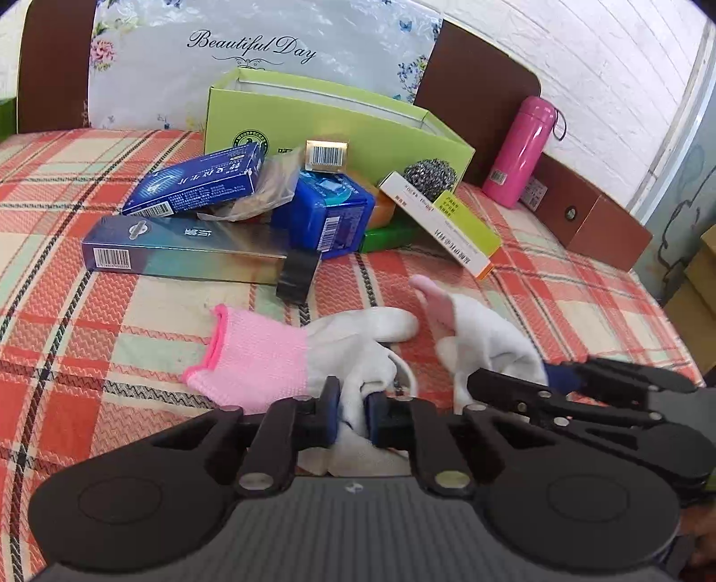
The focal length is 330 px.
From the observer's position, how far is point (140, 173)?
263mm

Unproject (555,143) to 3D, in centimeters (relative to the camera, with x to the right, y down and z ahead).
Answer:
(39.7, -31.4, 51.1)

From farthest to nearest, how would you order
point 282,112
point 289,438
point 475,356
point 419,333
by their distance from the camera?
1. point 282,112
2. point 419,333
3. point 475,356
4. point 289,438

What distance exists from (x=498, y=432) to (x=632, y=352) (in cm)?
42.5

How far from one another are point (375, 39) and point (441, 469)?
1.564 ft

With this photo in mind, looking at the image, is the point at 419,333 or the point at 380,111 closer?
the point at 419,333

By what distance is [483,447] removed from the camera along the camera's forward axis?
7.5cm

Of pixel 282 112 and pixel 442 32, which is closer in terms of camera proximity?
pixel 282 112

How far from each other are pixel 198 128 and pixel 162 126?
0.056 meters

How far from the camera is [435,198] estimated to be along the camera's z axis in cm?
29.5

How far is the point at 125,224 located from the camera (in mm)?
185

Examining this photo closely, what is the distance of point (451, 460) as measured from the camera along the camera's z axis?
0.066 meters

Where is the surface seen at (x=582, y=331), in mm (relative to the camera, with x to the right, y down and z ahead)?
(262, 33, 314)

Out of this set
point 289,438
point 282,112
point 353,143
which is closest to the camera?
point 289,438

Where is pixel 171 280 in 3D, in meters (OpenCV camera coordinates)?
(-0.118, -0.015, 0.193)

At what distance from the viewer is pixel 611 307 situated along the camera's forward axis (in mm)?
391

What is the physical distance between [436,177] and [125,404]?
0.295 m

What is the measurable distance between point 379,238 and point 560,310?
0.230 metres

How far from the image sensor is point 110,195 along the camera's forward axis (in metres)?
0.229

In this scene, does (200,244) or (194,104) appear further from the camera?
(194,104)

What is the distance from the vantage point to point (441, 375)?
0.678 feet

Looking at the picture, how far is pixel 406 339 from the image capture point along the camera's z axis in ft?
0.709

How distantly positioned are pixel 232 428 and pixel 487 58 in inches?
21.66
